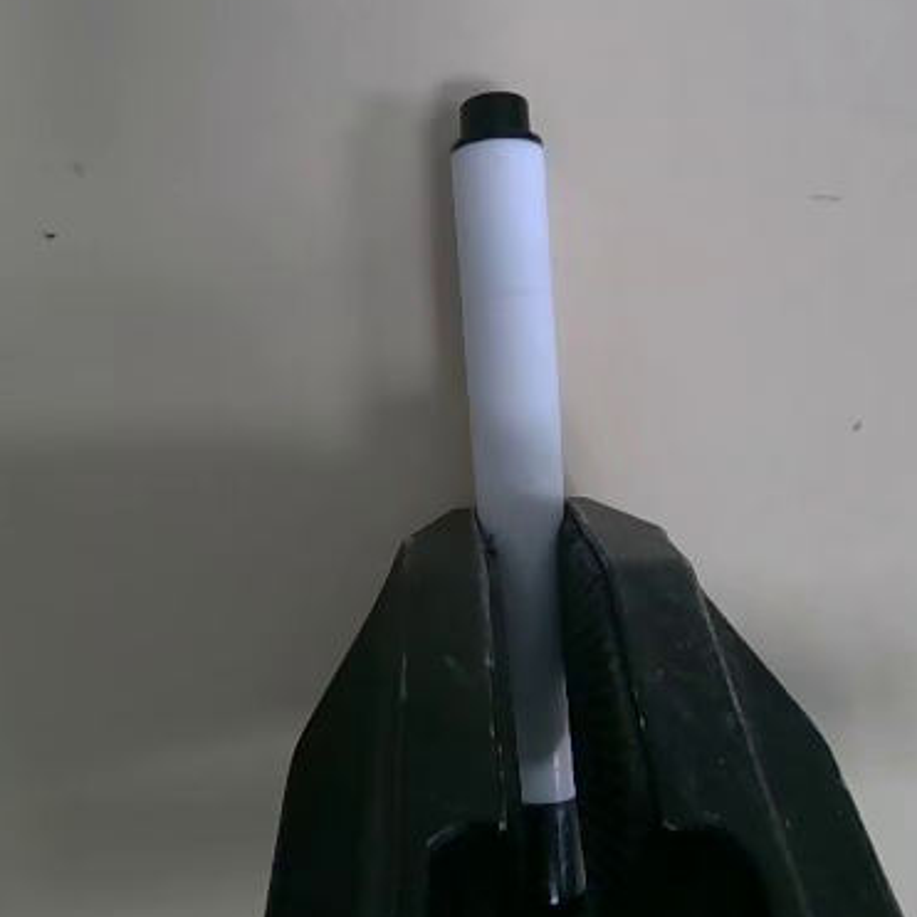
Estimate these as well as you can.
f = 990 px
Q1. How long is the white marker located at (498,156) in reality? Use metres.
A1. I'd say 0.069 metres.

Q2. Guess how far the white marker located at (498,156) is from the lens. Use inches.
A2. I'd estimate 3.7 inches.

